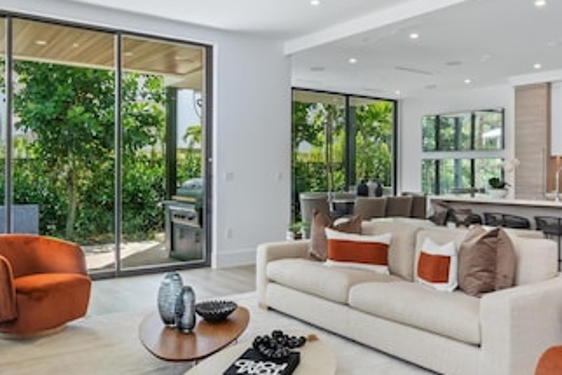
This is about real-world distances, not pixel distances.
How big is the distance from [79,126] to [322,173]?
582cm

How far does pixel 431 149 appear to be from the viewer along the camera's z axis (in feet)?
38.8

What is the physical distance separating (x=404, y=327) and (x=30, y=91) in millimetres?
4629

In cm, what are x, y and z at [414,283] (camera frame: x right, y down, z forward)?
(98, 70, 393)

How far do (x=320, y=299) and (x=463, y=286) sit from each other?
1.15 metres

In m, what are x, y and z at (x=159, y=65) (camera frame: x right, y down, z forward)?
(-1.51, -1.54, 6.92)

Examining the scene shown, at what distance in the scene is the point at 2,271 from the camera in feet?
12.8

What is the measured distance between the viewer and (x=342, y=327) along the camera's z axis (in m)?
3.94

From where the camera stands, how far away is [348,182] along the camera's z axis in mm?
11591

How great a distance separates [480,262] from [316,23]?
4.15m

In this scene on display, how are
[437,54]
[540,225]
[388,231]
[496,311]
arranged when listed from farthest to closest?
[437,54], [540,225], [388,231], [496,311]

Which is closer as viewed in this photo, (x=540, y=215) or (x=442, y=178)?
(x=540, y=215)

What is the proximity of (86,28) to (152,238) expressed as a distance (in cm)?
257

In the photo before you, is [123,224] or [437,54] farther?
[437,54]

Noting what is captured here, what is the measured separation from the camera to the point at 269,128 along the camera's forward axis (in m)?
7.52

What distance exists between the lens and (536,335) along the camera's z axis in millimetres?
2990

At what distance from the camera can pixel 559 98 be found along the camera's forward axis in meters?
9.13

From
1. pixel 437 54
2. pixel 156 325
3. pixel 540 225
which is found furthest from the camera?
pixel 437 54

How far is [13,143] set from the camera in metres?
5.77

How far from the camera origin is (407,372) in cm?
335

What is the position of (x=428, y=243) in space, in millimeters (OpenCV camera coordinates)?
(1081, 407, 3908)

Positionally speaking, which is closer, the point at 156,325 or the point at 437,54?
the point at 156,325

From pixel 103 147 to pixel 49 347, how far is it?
114 inches
